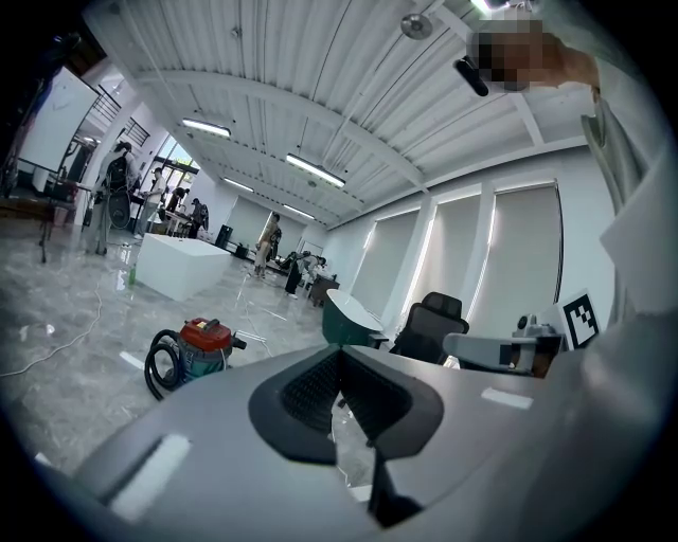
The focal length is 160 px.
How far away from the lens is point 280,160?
3198 millimetres

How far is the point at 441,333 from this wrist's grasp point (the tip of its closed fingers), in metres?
1.398

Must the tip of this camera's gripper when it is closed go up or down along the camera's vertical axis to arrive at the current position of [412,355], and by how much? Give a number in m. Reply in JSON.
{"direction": "down", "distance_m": 0.700}

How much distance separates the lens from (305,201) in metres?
4.880

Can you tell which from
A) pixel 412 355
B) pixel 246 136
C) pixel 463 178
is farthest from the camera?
pixel 246 136

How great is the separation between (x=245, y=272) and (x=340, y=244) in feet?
9.963

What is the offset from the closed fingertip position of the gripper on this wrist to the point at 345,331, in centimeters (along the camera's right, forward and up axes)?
(10.7, 178.0, -75.0)

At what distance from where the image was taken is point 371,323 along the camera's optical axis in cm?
205.8

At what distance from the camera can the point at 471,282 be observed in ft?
4.341

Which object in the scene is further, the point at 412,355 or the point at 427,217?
the point at 427,217

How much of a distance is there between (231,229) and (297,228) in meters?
2.124

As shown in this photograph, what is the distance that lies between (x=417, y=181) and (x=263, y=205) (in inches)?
175.18

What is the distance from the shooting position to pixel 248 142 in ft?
8.915

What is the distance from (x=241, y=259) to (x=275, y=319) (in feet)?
12.540

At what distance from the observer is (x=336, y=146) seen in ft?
7.530

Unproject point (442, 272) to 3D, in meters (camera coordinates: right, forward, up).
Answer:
(1.346, 1.813, -0.069)

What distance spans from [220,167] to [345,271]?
5245 mm

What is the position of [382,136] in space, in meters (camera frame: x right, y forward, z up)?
(0.634, 1.770, 1.799)

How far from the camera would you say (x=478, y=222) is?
1.385 meters

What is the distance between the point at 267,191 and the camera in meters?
4.532

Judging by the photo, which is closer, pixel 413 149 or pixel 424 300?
pixel 424 300

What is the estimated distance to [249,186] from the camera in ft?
14.260

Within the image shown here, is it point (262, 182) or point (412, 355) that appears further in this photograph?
point (262, 182)

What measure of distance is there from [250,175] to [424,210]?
4.979m

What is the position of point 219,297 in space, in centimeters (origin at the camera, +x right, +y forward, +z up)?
(-170.8, 201.0, -45.2)

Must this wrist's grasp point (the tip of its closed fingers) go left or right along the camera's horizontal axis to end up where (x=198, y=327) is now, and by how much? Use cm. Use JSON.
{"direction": "left", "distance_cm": 75.5}

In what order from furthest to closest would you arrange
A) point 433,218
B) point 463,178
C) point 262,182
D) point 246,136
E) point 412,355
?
1. point 262,182
2. point 246,136
3. point 433,218
4. point 463,178
5. point 412,355
